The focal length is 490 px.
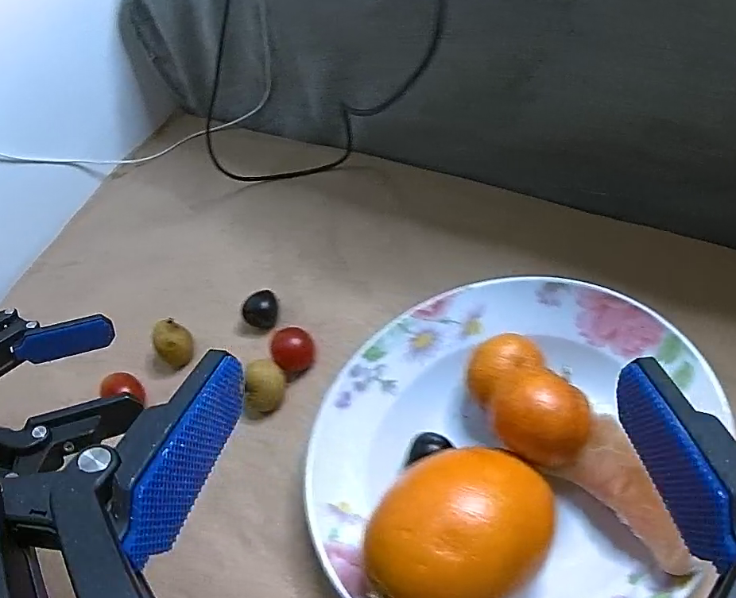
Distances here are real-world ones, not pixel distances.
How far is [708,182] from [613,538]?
180 mm

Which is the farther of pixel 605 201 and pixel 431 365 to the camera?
pixel 605 201

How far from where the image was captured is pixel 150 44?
414mm

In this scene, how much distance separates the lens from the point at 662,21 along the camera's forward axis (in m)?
0.156

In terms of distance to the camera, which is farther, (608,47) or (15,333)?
(15,333)

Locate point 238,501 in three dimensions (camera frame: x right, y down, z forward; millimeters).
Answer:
(-68, 106, 234)

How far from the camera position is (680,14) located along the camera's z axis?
147 mm

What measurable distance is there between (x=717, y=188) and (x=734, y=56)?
0.078 meters

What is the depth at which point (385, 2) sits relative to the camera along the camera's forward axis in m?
0.241

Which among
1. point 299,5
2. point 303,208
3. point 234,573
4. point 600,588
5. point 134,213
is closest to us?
point 600,588

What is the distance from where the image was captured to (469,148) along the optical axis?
0.975ft

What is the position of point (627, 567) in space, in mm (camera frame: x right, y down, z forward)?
(94, 109, 150)

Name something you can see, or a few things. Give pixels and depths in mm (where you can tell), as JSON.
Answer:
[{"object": "dark fruit", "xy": [428, 448]}, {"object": "flowered plate", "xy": [503, 291], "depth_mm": 228}]

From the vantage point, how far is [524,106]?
0.801ft

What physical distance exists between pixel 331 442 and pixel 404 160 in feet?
0.717

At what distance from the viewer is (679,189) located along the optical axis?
0.220 meters

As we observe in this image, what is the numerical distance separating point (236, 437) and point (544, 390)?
0.556 ft

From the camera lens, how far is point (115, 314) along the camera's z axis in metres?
0.347
